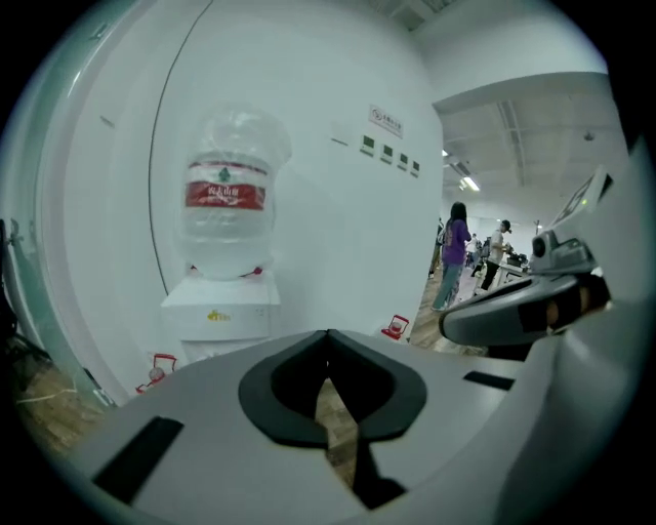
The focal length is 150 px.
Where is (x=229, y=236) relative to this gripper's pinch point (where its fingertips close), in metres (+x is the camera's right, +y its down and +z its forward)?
(-0.228, -0.106, 0.202)

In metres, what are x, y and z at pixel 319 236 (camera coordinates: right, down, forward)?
(-0.033, -0.100, 0.646)

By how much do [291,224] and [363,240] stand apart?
0.362 m

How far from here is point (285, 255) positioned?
601 millimetres

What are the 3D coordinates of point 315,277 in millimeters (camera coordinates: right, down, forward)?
(-53, 78, 682)

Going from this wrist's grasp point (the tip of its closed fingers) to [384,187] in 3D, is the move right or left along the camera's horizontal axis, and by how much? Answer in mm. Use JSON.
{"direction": "right", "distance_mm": 293}

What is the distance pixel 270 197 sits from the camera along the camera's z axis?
0.380m

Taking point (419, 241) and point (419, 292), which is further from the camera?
point (419, 292)

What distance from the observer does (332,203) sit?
2.089ft

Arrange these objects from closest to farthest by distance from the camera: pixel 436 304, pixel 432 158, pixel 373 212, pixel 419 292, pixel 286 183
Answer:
pixel 286 183 → pixel 373 212 → pixel 432 158 → pixel 419 292 → pixel 436 304

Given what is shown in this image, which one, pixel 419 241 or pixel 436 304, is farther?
pixel 436 304

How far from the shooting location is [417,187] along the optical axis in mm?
839

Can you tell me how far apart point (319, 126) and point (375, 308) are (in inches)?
39.20

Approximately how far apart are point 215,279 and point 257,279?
0.114 metres

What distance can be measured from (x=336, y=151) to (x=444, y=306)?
2504 millimetres

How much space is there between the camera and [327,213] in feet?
2.094

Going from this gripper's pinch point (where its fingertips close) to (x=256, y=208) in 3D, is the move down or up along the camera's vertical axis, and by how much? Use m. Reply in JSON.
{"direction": "up", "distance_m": 0.174}

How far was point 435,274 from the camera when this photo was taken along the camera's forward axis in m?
3.784

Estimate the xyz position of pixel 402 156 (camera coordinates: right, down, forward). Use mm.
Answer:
(429, -592, 735)

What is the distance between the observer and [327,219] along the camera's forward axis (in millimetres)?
644

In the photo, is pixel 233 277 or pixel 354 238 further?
pixel 354 238

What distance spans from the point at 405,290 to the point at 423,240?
1.243 feet

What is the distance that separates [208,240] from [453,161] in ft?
14.328

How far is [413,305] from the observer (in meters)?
1.118

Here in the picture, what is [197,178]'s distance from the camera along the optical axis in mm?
246

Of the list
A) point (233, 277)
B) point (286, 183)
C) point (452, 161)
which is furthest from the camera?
point (452, 161)

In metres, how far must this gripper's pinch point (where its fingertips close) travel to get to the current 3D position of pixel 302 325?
0.673
